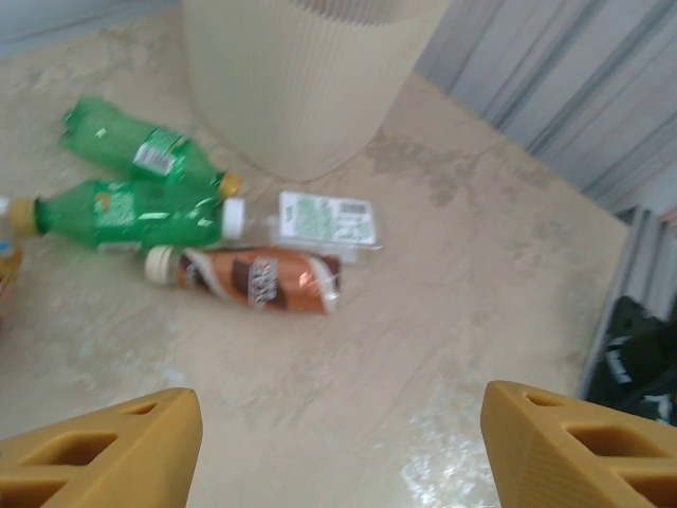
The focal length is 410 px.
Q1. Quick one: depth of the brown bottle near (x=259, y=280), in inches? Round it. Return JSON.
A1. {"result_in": 13}

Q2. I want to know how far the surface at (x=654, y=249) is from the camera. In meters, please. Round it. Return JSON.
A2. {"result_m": 0.59}

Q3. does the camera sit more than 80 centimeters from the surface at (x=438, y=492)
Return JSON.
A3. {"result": false}

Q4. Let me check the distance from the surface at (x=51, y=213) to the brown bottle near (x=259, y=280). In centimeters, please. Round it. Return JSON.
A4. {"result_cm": 18}

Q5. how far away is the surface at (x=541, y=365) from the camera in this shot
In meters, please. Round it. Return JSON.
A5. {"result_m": 0.43}

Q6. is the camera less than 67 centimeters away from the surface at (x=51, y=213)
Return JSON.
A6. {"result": true}

